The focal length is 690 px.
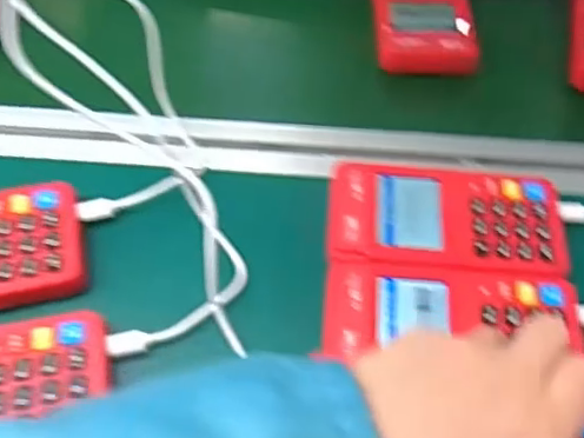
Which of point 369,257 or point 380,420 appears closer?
point 380,420

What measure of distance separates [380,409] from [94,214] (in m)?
0.237

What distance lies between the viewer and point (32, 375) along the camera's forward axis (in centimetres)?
35.4

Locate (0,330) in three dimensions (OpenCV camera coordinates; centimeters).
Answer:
(-14.5, 5.6, 36.2)

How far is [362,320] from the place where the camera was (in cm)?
35.8

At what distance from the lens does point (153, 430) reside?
21.1 cm

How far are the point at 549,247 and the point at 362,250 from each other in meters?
0.108

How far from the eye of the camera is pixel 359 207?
397mm

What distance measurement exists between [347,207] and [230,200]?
79 mm

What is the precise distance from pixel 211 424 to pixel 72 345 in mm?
164

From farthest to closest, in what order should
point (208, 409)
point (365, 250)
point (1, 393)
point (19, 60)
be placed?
point (365, 250), point (1, 393), point (19, 60), point (208, 409)

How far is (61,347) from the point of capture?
0.357 m

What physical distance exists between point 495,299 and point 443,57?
0.197 m

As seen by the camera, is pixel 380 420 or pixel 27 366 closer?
pixel 380 420

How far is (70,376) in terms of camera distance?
1.156 feet

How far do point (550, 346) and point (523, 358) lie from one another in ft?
0.058

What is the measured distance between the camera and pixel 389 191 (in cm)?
40.8

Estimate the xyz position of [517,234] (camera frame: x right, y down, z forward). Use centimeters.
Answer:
(13.0, 0.9, 39.0)

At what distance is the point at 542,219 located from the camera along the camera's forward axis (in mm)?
396

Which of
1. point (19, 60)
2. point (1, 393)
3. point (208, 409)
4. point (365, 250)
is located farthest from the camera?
point (365, 250)

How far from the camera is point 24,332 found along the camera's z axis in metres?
0.362

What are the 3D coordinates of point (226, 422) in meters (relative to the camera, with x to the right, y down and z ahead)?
(-0.020, 0.063, 0.219)

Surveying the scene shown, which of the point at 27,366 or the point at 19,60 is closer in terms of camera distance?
the point at 19,60
